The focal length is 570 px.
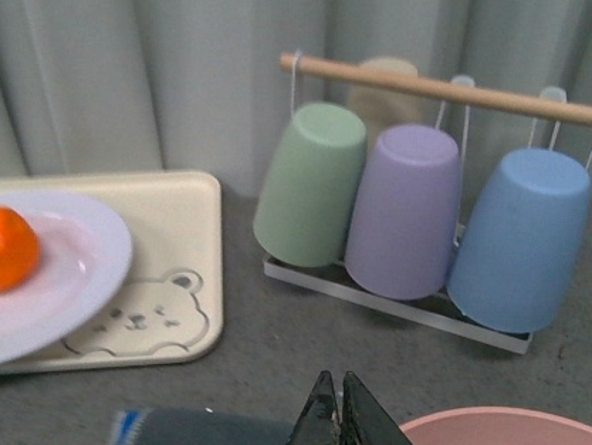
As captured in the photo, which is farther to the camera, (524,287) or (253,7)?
(253,7)

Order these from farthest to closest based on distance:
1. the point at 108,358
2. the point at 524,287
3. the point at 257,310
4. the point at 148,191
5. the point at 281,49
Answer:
the point at 148,191 → the point at 281,49 → the point at 257,310 → the point at 108,358 → the point at 524,287

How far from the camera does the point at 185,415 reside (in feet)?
1.184

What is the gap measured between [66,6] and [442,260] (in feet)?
1.246

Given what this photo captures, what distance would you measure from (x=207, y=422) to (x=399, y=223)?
7.14 inches

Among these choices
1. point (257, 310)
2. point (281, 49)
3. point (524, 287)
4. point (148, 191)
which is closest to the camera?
point (524, 287)

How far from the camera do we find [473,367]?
429 millimetres

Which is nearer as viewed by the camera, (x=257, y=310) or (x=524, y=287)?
(x=524, y=287)

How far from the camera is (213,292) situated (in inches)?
18.97

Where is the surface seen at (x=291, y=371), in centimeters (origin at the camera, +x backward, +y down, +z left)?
(-42.1, 11.3, 0.3)

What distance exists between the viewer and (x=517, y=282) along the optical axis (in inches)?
14.22

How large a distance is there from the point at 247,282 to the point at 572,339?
275 mm

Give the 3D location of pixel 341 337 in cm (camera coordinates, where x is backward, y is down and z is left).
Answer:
(-45.0, 9.2, -3.6)

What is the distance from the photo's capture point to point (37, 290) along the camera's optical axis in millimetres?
479

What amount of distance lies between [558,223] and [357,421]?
301 millimetres

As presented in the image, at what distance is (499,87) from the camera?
593mm

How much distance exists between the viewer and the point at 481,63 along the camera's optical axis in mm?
589

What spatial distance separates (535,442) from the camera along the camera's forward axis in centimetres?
28.2

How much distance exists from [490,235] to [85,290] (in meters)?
0.318

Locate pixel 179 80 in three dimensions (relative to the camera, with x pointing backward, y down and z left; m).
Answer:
(-0.556, -0.138, 0.114)

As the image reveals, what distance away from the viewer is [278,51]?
1.742 ft

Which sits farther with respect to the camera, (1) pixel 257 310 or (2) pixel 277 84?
(2) pixel 277 84

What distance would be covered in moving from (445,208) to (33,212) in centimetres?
40.2
